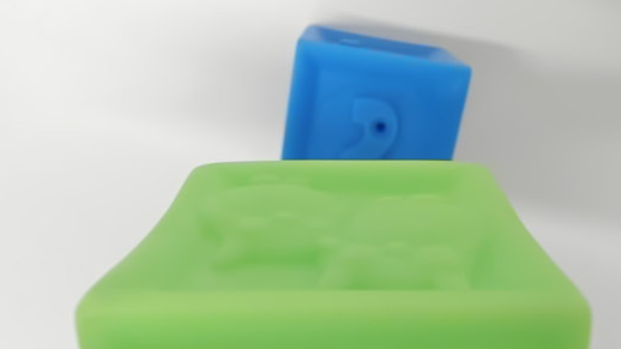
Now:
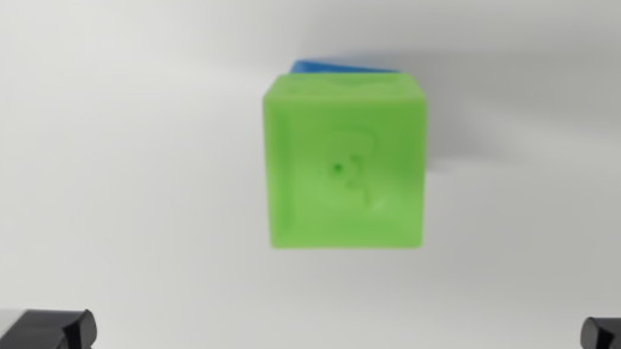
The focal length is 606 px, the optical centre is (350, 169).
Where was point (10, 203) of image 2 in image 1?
out of view
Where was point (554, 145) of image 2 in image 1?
out of view
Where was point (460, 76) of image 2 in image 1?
[519, 61]
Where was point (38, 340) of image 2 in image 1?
on the gripper
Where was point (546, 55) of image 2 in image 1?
out of view
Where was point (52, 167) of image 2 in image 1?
out of view
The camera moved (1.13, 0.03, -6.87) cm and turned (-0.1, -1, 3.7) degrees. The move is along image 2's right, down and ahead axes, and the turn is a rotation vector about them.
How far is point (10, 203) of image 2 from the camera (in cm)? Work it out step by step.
Same point in image 1: out of view, so can't triangulate
Estimated depth ≈ 32.1 cm
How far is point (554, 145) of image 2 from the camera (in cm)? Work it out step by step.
Same point in image 1: out of view, so can't triangulate
Estimated depth ≈ 31.0 cm
